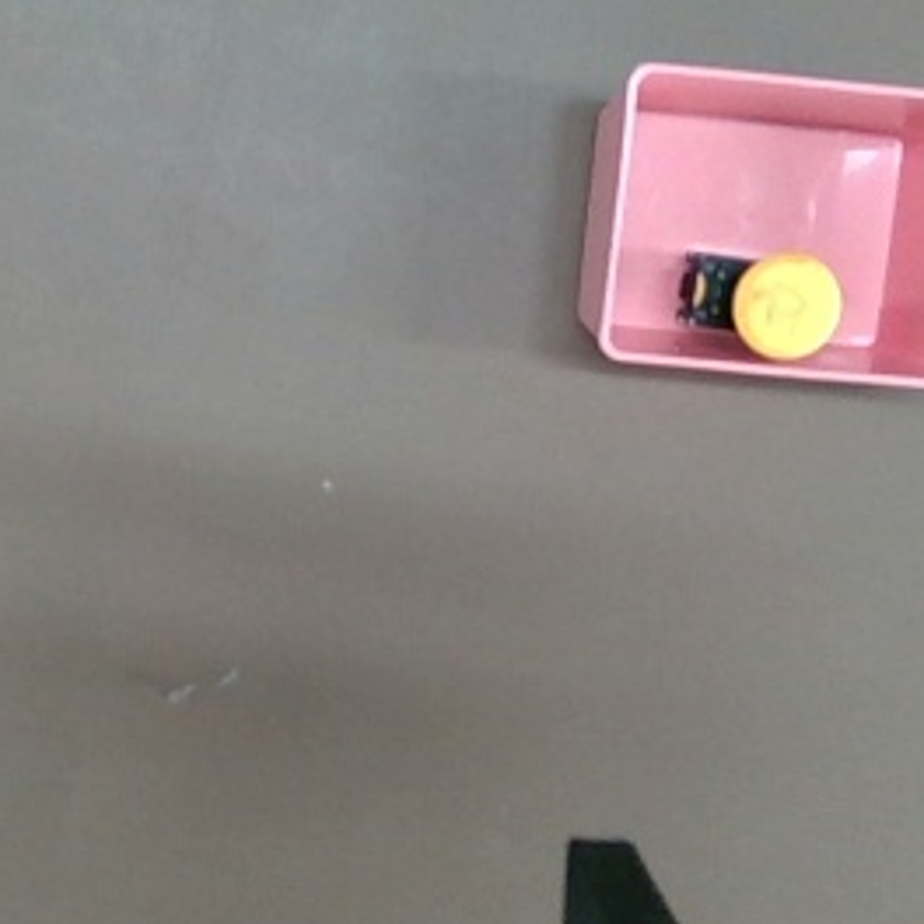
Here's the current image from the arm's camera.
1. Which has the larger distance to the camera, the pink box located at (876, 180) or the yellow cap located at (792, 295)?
The pink box
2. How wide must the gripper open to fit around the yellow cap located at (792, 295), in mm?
39 millimeters
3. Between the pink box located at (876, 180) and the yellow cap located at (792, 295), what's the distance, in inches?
4.4 inches
